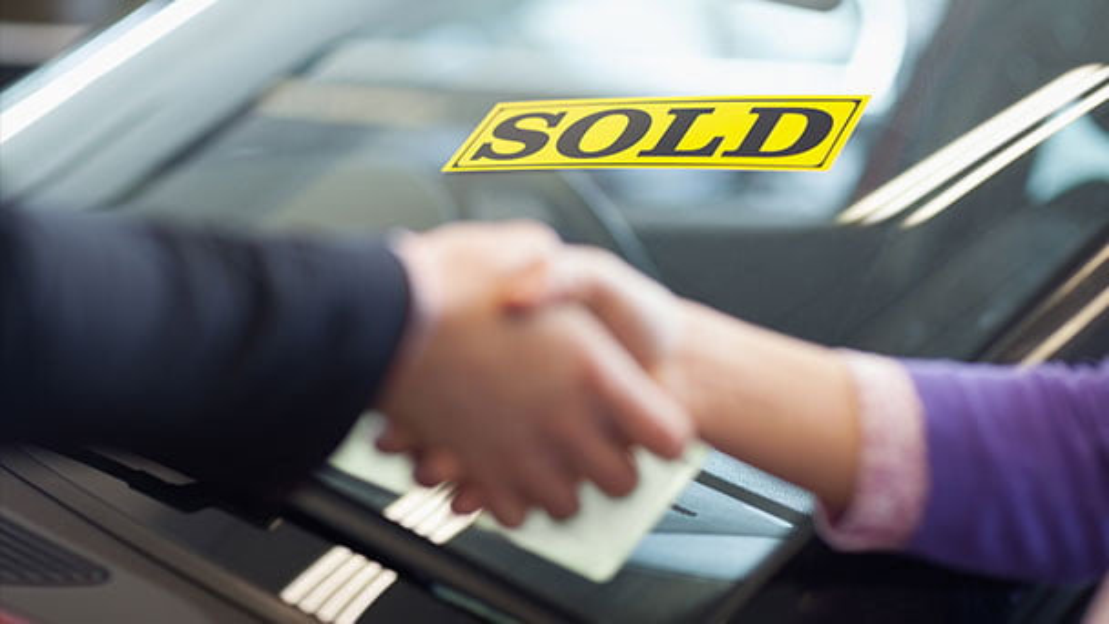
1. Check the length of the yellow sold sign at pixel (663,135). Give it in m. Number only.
0.330
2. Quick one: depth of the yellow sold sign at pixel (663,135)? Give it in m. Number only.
1.809
